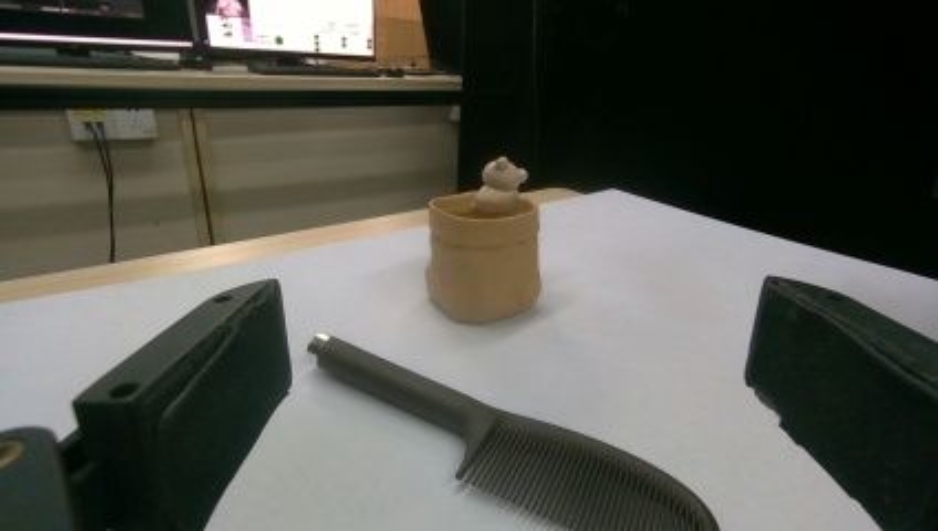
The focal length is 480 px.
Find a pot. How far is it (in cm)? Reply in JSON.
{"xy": [483, 257], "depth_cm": 31.1}
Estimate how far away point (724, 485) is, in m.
0.221
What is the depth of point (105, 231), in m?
1.219
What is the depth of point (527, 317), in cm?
35.0
